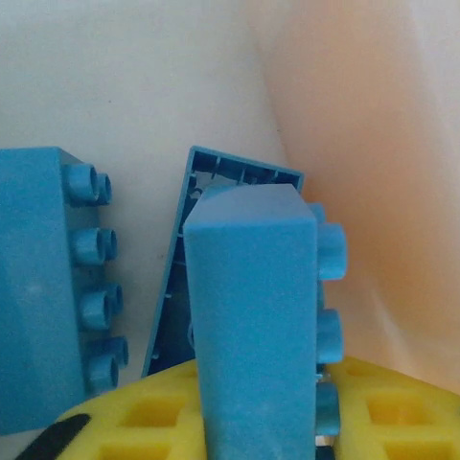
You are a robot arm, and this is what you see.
Determine the left-right offset of the blue brick from the fingertips. No need to be exact.
Best guess: 4 mm to the left.
